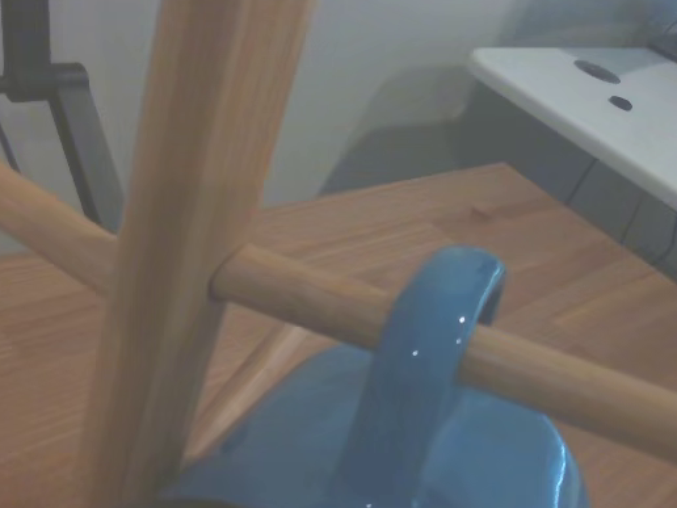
further back: the point at (123, 399) or the point at (574, 408) = The point at (123, 399)
the upright post at pixel (197, 211) depth = 11 cm
handle (x, y) = (420, 369)
peg pixel = (492, 362)
depth of the point at (560, 393) = 11 cm
